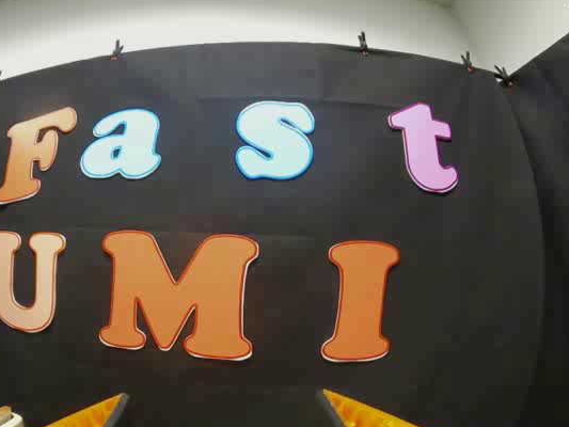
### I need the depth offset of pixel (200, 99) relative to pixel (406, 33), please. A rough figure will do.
Approx. -191 mm

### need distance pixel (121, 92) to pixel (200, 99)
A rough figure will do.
Approx. 234 mm

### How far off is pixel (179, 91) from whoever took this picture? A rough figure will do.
Approx. 829 mm

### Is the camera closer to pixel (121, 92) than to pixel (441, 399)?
No

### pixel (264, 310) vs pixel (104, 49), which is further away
Pixel (104, 49)

